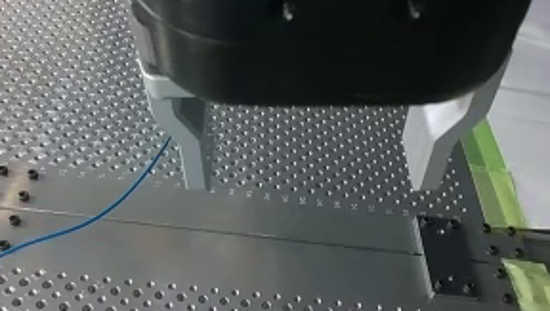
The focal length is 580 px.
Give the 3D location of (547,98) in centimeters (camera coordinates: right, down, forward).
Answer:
(40.8, -8.6, 88.0)

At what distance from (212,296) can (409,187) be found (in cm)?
27.9

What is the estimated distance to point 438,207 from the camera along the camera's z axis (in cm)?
67.5

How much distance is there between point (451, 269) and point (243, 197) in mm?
232

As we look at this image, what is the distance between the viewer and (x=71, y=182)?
0.605m

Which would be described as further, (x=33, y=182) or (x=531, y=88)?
(x=531, y=88)

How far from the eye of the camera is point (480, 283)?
607 mm

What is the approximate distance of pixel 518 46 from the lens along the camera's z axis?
3.236 ft

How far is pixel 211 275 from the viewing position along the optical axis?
0.557m

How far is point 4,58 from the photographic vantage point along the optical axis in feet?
2.360

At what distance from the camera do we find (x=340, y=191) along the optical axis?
663 mm

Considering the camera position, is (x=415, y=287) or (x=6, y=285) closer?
(x=6, y=285)

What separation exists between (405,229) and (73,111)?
40.4 centimetres

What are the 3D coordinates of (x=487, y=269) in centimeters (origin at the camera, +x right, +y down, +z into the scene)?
(22.6, 12.2, 62.2)

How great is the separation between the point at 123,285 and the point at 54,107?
0.834 feet

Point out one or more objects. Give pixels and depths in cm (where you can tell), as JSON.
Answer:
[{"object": "blue cable", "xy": [92, 218]}, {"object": "central rail", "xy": [237, 235], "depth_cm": 59.5}]

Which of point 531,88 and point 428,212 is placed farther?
point 531,88

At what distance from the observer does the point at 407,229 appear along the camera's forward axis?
0.642m
